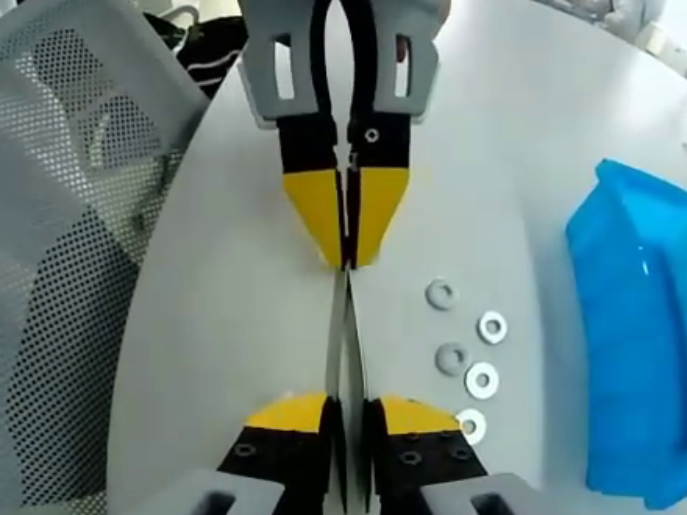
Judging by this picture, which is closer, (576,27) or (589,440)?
(589,440)

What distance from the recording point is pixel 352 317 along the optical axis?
142mm

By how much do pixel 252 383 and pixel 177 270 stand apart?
68 mm

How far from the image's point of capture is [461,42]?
285 mm

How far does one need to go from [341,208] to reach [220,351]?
0.263 feet

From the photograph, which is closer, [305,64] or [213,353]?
[305,64]

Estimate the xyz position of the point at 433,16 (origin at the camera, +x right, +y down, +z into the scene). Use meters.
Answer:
(0.035, -0.096, 0.102)

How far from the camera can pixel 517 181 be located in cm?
18.4

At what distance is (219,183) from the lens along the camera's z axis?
17.8cm

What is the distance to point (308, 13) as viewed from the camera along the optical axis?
0.097 meters

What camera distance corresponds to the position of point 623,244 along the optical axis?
110mm

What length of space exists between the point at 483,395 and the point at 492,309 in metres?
0.041

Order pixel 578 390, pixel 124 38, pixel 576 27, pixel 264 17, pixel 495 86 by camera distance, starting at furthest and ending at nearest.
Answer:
pixel 576 27, pixel 495 86, pixel 124 38, pixel 578 390, pixel 264 17

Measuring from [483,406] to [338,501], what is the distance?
72 millimetres

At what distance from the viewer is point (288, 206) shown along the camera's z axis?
170mm

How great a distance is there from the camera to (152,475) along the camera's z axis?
10.2 cm

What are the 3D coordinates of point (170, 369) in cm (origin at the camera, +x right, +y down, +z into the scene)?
(-7.7, 5.0, 12.7)

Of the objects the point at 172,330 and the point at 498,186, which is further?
the point at 498,186

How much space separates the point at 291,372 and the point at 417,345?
5.4 cm

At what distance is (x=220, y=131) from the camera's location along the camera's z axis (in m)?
0.201

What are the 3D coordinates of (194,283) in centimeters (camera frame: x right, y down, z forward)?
(-7.2, 1.3, 14.8)

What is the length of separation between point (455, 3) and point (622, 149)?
336 mm

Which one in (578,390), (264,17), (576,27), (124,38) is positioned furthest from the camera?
(576,27)
